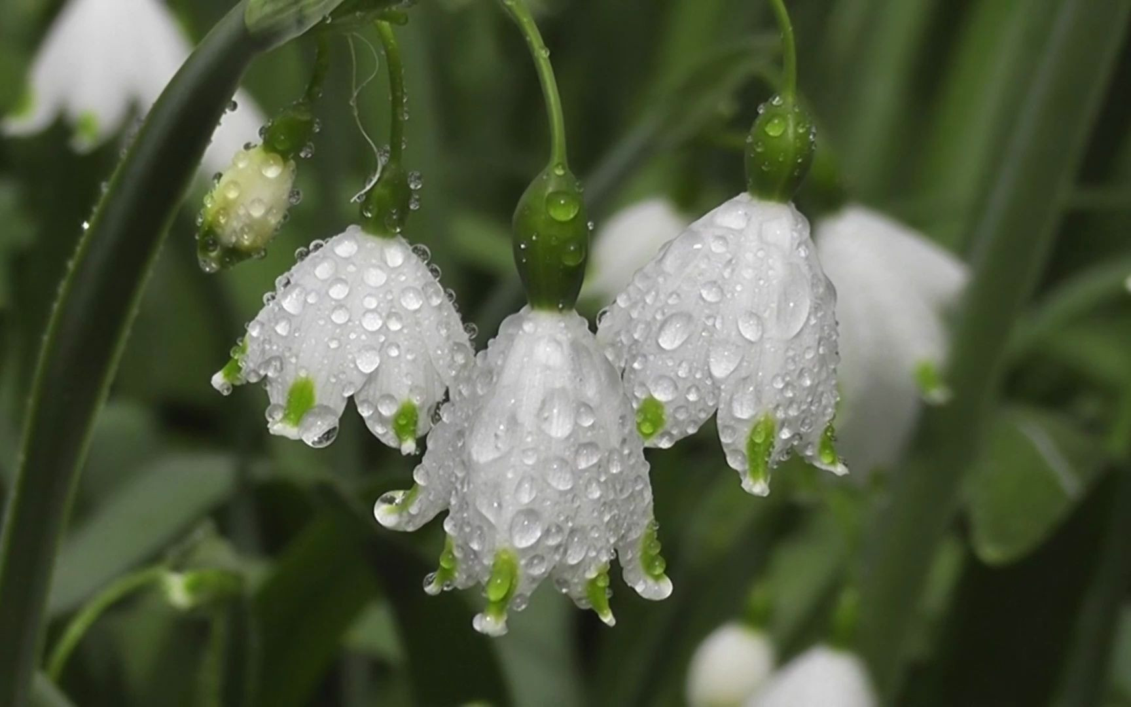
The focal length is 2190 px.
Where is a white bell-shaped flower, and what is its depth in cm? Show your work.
Location: (537, 475)
Edge pixels: (506, 629), (533, 310)
Size in the image = √((533 - 506)² + (629 - 310)²) = 320 px
Real size ≈ 1.8 cm
Distance = focal length · real size / size in the image = 2190 · 1.8 / 320 = 12.3 cm
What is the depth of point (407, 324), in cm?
12.5
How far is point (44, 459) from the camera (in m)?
0.13
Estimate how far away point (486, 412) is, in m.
0.12
